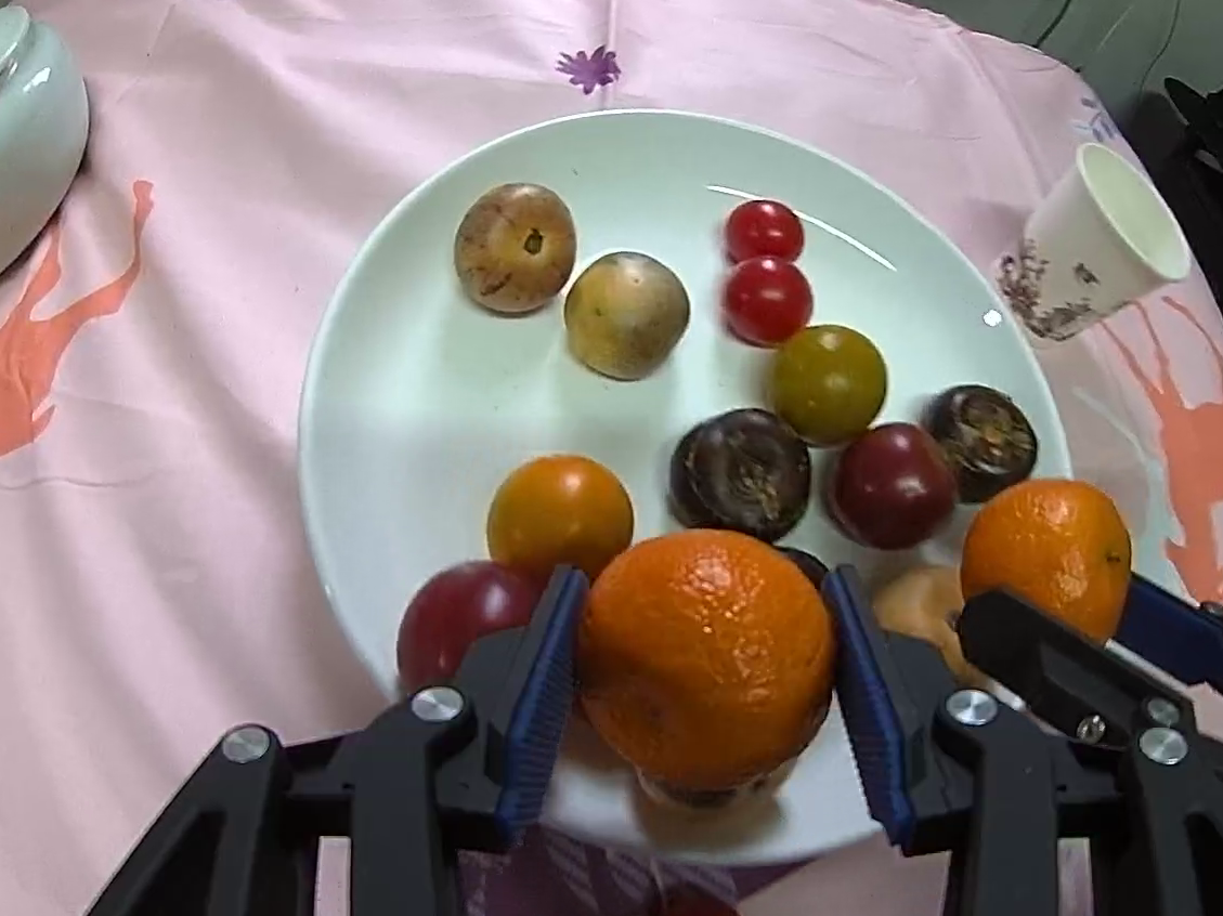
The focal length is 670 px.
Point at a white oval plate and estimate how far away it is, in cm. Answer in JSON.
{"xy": [428, 394], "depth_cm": 19.5}
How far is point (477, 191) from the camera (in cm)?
20.9
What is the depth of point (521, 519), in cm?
15.5
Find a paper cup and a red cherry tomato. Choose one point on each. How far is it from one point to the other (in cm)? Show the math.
Paper cup: at (1102, 243), depth ~ 22.7 cm
Red cherry tomato: at (758, 229), depth ~ 23.6 cm
Offset in the image plane ~ 14.0 cm
Depth offset = 23.6 - 22.7 = 0.9 cm
Total distance = sqrt(offset in the image plane**2 + depth offset**2) = sqrt(14.0**2 + 0.9**2) = 14.0 cm
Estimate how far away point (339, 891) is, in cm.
12.7
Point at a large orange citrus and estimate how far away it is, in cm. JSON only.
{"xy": [704, 649], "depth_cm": 9.9}
